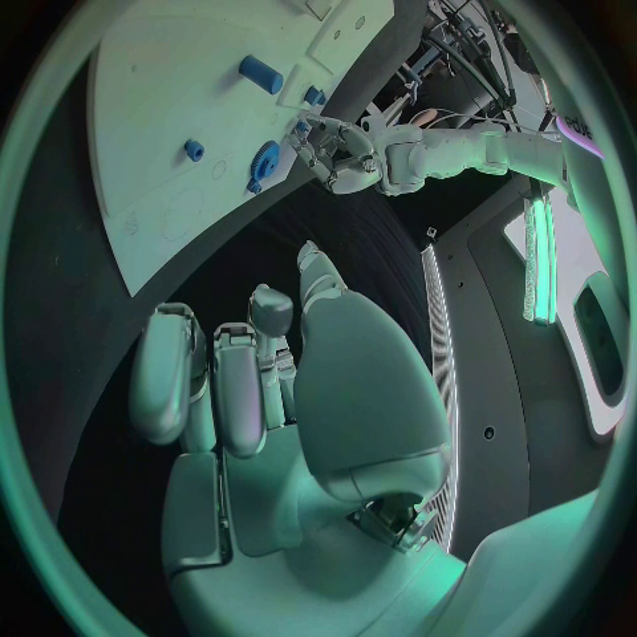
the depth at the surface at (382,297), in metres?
The depth is 1.476 m.
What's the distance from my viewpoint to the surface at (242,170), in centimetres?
Around 23.2 cm.
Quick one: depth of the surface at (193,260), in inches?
Roughly 11.0 in.
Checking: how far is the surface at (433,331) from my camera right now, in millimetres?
I'd say 2053 mm.
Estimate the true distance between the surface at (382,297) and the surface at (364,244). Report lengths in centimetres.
That's roughly 41.6 cm.
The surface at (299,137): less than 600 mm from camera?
yes
